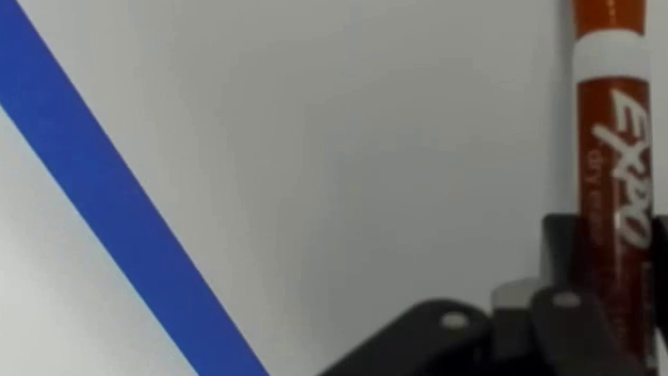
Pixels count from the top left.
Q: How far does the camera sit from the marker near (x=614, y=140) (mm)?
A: Looks like 150 mm.
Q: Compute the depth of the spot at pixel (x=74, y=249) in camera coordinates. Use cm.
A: 26 cm.
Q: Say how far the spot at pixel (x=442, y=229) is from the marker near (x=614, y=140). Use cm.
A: Close to 8 cm.
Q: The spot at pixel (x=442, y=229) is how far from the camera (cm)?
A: It's 22 cm away.
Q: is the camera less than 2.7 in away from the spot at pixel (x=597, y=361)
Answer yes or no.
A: no
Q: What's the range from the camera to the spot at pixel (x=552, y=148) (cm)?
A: About 20 cm.
